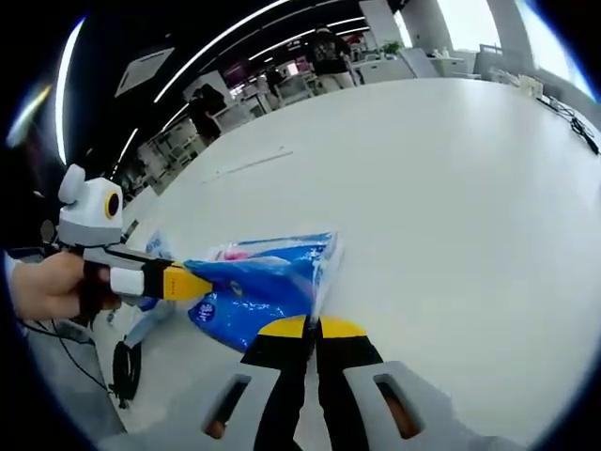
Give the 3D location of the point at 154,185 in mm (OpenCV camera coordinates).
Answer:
(-4465, -1262, 4348)

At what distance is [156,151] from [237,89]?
3454mm

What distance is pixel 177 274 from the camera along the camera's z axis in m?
0.141

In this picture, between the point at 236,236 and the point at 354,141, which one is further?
the point at 354,141

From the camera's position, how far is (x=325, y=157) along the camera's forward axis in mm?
290

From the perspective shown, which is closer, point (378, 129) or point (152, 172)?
point (378, 129)

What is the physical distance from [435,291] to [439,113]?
360 millimetres

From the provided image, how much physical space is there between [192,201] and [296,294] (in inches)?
15.71

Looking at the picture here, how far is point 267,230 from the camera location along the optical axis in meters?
0.221

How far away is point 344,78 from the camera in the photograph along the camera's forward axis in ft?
6.157

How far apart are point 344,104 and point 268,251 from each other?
1.696ft

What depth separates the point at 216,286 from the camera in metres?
0.158

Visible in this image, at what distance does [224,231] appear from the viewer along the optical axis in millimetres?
257

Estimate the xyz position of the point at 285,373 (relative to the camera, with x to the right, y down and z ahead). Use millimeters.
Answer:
(-9, 56, 62)

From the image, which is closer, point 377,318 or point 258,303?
point 377,318

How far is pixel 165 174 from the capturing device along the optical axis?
4391mm

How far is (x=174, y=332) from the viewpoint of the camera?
6.56 inches
